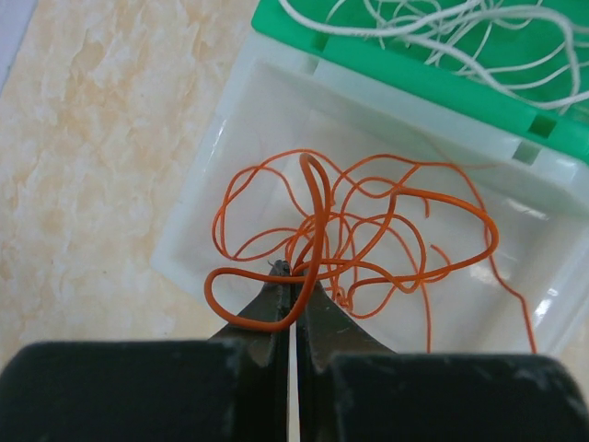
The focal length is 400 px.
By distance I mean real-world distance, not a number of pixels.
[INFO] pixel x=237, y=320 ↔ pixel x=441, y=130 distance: 10.4 centimeters
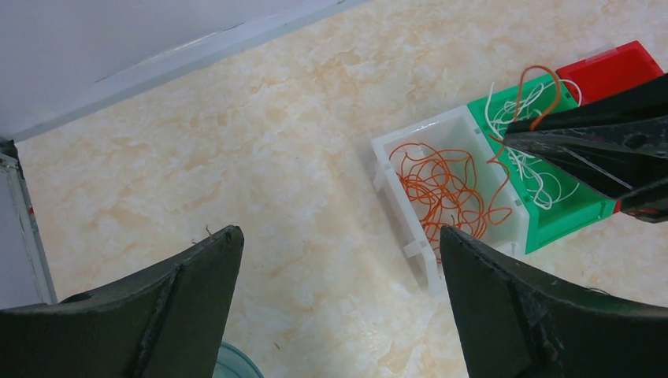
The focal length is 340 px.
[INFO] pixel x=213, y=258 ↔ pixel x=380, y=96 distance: 40.7 centimeters
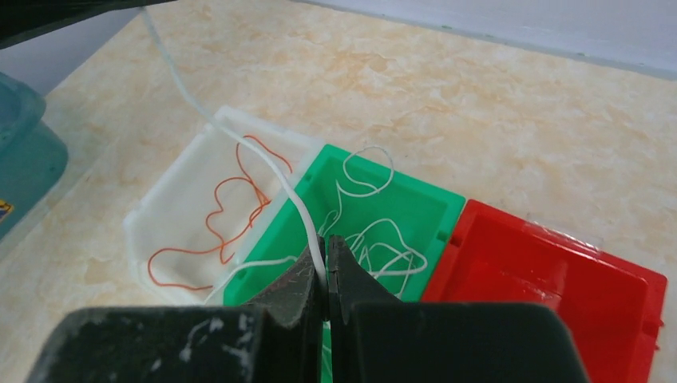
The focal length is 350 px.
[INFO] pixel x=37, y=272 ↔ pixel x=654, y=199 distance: 61.9 centimeters
